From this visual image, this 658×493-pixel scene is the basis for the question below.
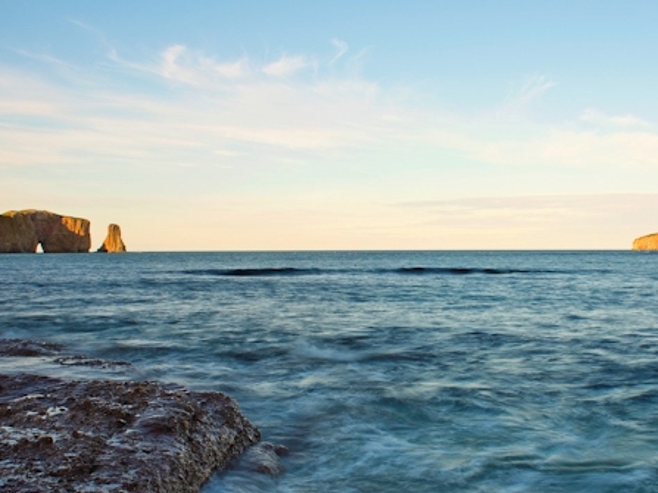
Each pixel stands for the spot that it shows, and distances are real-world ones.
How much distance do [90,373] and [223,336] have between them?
18.0 feet

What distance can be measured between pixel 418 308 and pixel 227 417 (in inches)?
679

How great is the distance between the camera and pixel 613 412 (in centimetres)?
803

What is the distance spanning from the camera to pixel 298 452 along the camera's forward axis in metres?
6.72

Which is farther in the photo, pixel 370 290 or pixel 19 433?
pixel 370 290

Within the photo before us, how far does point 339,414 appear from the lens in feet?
27.2

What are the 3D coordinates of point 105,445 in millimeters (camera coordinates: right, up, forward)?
(-1602, -1443, 5383)

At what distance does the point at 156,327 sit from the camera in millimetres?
18375

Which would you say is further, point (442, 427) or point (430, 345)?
point (430, 345)

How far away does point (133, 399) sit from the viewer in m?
6.62

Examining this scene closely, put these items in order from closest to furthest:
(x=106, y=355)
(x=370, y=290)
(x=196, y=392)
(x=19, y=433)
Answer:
1. (x=19, y=433)
2. (x=196, y=392)
3. (x=106, y=355)
4. (x=370, y=290)

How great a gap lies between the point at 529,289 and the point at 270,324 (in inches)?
783

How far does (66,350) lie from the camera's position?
536 inches

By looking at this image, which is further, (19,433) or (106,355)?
(106,355)

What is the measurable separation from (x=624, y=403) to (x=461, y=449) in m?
2.95

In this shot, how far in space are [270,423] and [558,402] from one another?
3.55 m

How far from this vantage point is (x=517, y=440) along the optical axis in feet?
22.7

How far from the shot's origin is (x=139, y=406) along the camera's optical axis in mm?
6395

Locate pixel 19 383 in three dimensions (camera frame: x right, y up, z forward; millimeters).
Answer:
(-3131, -1404, 7694)

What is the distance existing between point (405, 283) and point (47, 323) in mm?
26031

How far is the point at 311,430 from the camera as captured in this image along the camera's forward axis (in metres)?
7.56

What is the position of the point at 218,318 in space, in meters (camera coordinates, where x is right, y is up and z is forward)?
(-3.05, -2.04, 20.56)

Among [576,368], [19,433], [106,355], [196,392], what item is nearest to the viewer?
[19,433]
